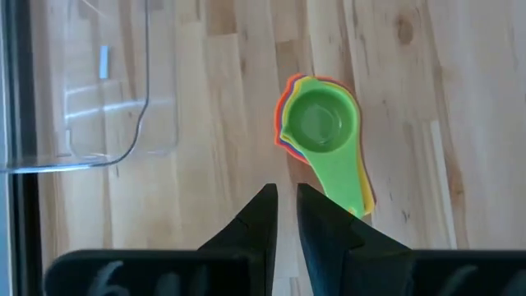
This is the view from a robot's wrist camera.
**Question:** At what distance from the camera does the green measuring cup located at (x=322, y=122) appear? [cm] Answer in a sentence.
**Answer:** Its depth is about 26.4 cm.

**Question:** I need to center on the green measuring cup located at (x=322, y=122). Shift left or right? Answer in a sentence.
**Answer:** That's right.

